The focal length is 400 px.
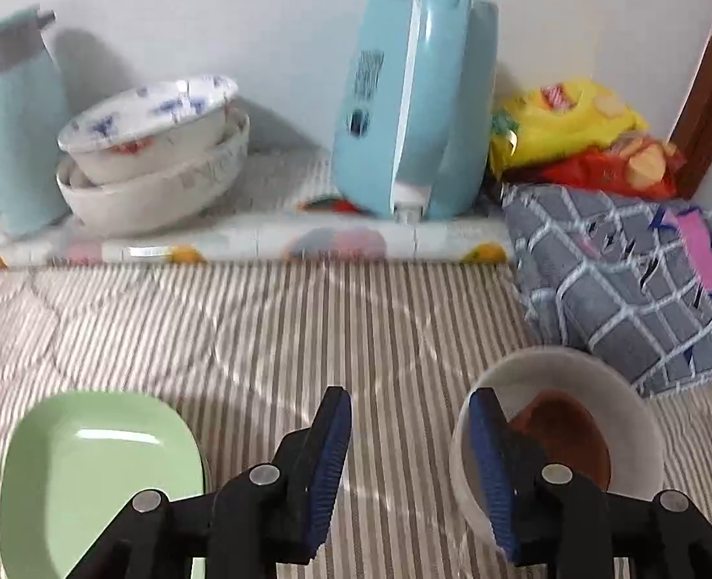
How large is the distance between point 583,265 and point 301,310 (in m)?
0.202

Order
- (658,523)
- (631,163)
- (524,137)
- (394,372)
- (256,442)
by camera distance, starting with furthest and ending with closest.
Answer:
1. (524,137)
2. (631,163)
3. (394,372)
4. (256,442)
5. (658,523)

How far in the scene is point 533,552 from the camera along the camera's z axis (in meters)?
0.059

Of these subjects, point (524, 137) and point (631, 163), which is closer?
point (631, 163)

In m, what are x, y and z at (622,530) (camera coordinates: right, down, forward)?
(0.051, 0.049, 0.056)

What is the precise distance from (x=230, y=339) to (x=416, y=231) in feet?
0.529

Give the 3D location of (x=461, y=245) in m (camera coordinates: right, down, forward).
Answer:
(0.083, -0.035, 0.309)

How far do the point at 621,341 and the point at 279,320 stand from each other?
23.2 centimetres

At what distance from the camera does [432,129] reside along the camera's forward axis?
0.230m

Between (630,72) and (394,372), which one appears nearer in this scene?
(394,372)

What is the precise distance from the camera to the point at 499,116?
36.5cm

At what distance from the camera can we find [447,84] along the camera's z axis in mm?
213

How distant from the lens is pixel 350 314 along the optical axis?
0.289m

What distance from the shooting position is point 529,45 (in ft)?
1.186

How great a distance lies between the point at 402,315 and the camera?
0.951 ft

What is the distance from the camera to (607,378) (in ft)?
0.636

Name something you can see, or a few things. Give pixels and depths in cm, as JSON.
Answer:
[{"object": "smooth oval green plate", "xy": [90, 483], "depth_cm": 18.0}, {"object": "pale-blue kettle", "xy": [417, 104], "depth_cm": 22.2}, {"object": "striped quilted cover", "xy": [260, 326], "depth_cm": 28.0}]

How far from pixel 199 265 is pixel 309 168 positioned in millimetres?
169
